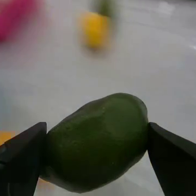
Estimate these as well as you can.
Which direction and how far sideways to align the fingertips with the dark green oval fruit at (97,140) in centimeters? Just the number. Use signs: + is right.
-0.3

What's the camera's distance to the dark green oval fruit at (97,140) in centimeters? Just the number.
8.6

